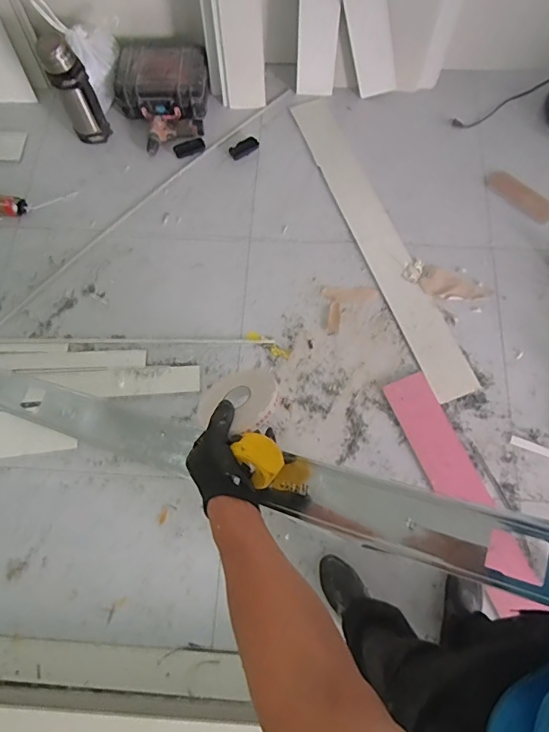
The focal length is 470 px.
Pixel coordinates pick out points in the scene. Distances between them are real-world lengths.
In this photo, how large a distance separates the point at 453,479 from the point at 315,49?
1318 millimetres

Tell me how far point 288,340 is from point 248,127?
70.7 centimetres

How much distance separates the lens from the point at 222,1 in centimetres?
128.3

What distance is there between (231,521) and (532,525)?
0.910 feet

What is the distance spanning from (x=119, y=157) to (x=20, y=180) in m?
0.306

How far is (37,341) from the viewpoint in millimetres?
1308

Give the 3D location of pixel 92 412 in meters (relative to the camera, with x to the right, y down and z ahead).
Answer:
(-0.275, 0.070, 0.712)

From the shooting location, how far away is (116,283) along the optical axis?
4.527ft

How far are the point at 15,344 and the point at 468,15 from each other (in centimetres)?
159.3

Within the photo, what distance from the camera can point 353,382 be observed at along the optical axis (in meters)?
1.336

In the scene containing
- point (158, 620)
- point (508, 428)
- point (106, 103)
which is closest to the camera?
point (158, 620)

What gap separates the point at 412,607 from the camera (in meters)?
1.116

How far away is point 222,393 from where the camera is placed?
59.6 centimetres

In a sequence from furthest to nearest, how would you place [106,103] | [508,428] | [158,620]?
[106,103], [508,428], [158,620]

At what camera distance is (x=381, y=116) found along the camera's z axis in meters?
1.548

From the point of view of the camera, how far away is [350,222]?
1472 millimetres

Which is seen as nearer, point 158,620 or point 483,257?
point 158,620

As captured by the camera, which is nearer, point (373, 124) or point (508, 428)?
point (508, 428)

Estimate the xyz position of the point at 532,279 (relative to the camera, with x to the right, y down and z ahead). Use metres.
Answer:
(0.762, -0.256, 1.391)

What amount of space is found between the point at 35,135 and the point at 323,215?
921mm

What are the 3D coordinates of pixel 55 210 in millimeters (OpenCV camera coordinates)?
(-671, -477, 1441)

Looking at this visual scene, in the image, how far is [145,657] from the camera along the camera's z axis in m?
1.106
